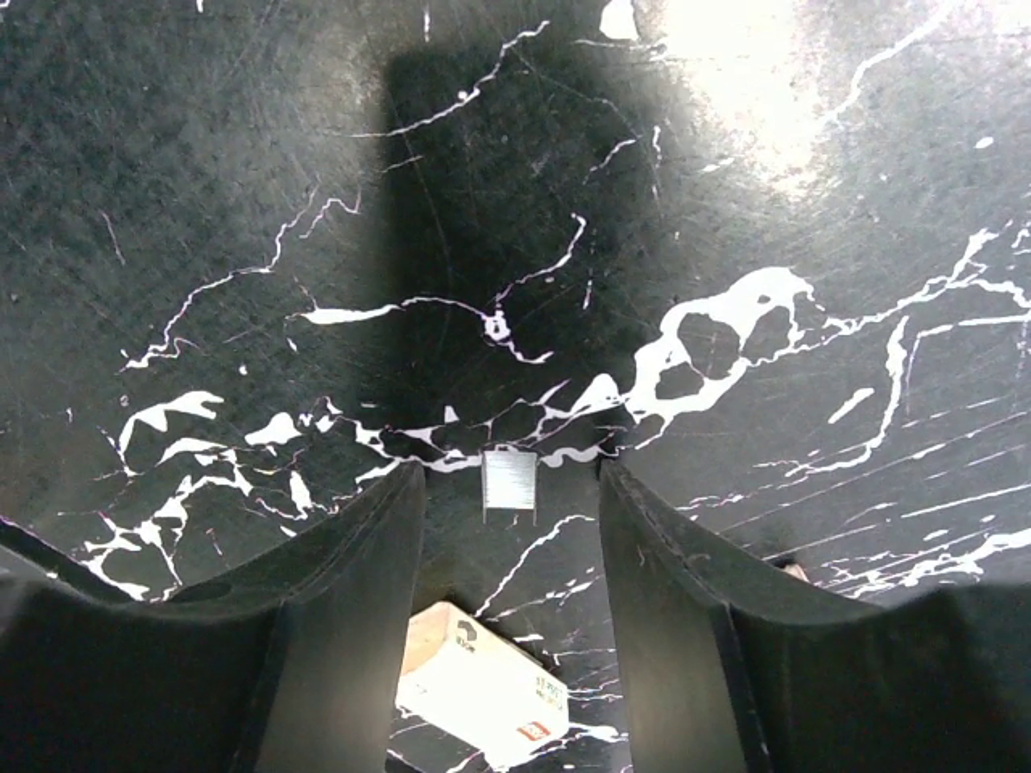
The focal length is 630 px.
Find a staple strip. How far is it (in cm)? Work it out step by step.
Pixel: (511, 477)
Edges: (482, 483), (535, 487)
Apparent span = √((535 − 482)² + (487 − 483)²) = 53 px
True span ≈ 1.3 cm
Distance from the camera = focal length × true span / apparent span = 630 × 1.3 / 53 = 15.5 cm
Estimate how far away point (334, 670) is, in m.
0.08
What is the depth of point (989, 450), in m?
0.14
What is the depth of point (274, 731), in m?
0.06
